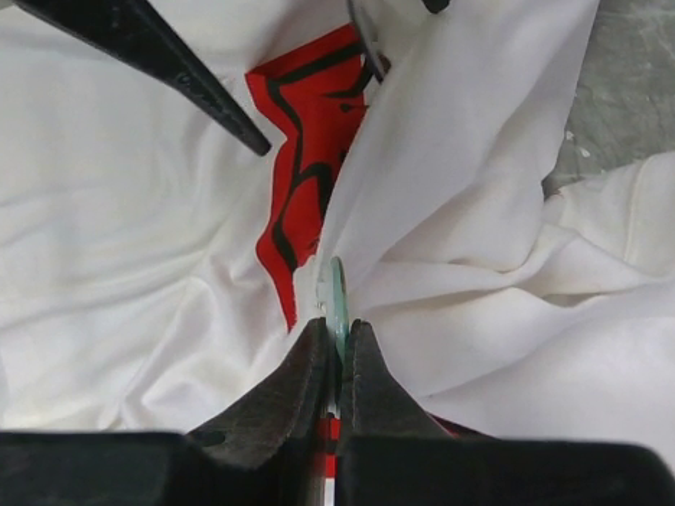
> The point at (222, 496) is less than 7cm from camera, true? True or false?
true
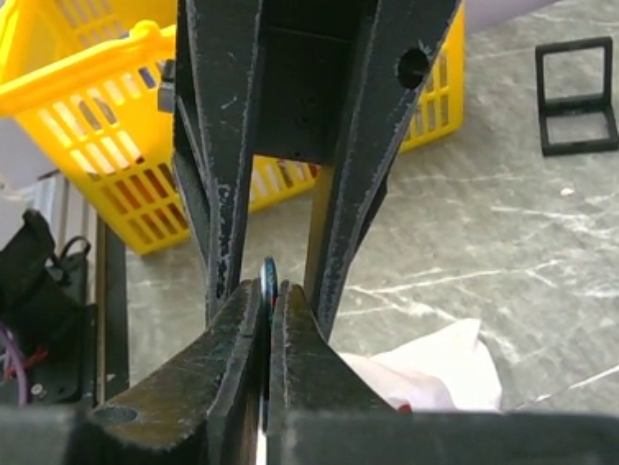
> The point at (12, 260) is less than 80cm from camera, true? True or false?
true
